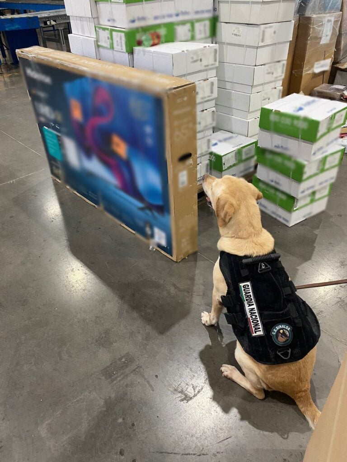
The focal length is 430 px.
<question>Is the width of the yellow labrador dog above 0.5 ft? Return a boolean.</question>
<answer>True</answer>
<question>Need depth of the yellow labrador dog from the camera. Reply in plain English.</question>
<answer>About 4.4 ft.</answer>
